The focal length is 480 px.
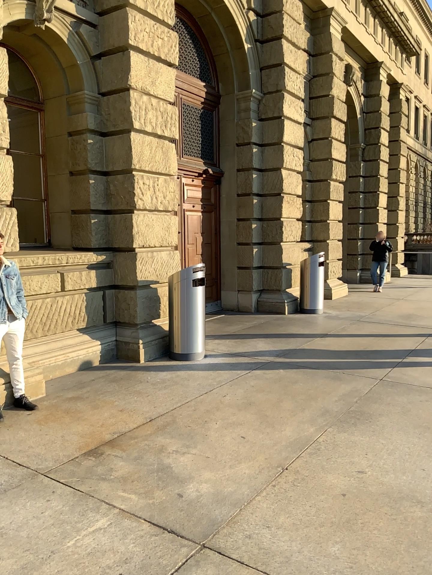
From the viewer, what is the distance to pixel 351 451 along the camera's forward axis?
3.59m

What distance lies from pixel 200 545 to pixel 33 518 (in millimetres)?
1023

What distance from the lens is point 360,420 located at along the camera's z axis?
4.12 meters

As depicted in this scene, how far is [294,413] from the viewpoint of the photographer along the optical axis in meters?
4.33

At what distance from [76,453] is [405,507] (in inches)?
90.7

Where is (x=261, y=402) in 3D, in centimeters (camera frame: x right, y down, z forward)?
(45, 117, 463)

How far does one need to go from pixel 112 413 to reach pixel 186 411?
0.69 m

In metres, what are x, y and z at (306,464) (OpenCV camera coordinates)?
(0.65, 1.32, 3.41)

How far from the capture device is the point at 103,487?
123 inches

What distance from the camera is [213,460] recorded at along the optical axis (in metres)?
3.49

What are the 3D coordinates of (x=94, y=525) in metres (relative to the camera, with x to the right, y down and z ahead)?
(-0.69, 1.40, 2.73)

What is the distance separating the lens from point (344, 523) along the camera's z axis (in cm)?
276

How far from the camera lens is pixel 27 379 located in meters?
4.78

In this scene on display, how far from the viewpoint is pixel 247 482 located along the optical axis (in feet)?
10.4

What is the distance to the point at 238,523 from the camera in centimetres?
275
